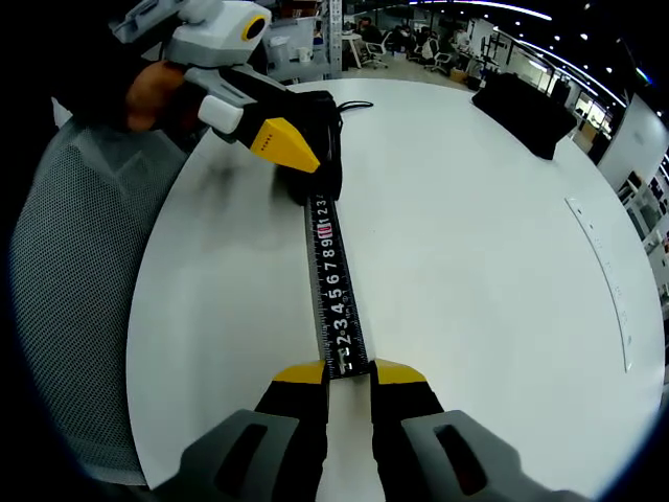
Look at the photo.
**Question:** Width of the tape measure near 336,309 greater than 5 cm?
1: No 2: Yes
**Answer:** 1

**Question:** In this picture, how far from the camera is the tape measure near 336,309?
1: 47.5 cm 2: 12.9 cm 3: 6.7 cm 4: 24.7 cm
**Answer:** 2

